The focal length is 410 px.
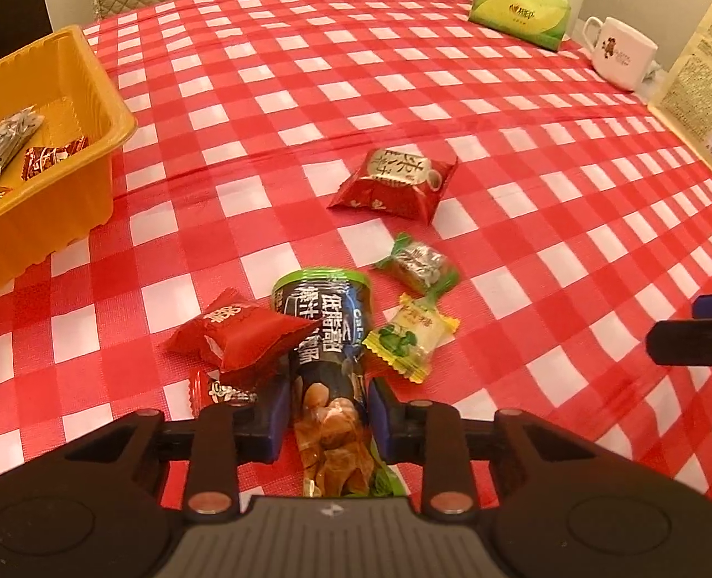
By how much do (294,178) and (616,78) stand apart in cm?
49.3

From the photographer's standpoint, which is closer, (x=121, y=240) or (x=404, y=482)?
(x=404, y=482)

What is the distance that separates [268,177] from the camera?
0.812 feet

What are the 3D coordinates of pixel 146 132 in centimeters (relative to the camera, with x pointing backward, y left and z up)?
(-27.1, 15.8, 12.0)

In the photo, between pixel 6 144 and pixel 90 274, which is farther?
pixel 6 144

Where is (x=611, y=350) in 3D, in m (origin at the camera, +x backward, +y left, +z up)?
(-0.208, -0.150, -0.036)

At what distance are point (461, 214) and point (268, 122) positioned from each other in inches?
6.09

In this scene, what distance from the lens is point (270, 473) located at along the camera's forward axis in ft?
0.517

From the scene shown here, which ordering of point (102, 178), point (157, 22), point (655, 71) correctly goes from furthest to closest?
point (655, 71) > point (157, 22) > point (102, 178)

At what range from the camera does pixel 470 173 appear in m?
0.275

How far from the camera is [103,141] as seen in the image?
0.159m

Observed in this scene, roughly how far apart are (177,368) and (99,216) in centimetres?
10.7

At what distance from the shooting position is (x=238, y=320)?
0.157 meters

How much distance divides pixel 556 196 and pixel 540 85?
200 millimetres

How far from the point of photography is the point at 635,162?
1.083ft

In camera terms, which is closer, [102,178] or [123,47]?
[102,178]

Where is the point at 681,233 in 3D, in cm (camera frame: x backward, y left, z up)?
(-28.2, -29.2, 4.8)

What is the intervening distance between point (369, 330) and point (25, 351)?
18.3cm

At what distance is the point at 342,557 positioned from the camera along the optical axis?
4.9cm

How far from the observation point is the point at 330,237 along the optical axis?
0.228m

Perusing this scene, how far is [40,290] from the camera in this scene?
18.6cm

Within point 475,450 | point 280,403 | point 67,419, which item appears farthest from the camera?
point 67,419

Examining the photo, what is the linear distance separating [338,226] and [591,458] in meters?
0.188
